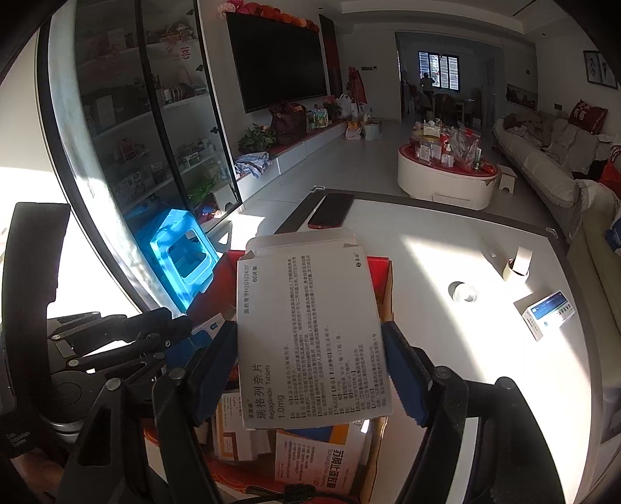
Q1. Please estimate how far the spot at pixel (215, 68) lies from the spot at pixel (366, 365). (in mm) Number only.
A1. 2153

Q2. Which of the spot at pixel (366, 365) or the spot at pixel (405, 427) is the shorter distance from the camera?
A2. spot at pixel (366, 365)

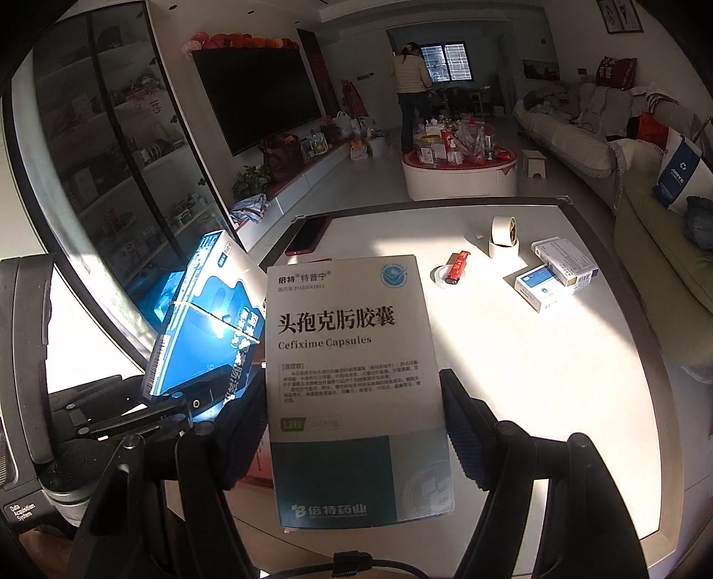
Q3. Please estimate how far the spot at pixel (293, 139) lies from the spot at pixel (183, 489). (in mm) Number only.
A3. 2748

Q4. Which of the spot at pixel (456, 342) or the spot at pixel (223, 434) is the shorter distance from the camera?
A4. spot at pixel (223, 434)

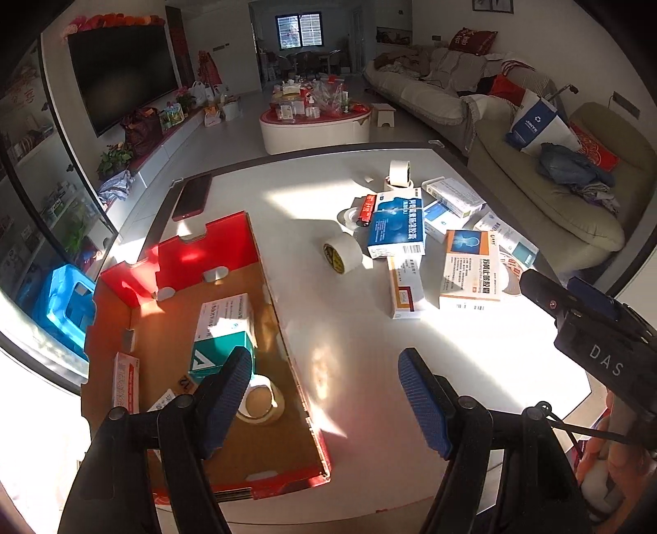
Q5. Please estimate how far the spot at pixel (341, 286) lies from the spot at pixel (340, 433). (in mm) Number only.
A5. 173

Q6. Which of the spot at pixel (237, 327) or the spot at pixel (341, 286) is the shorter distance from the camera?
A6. spot at pixel (237, 327)

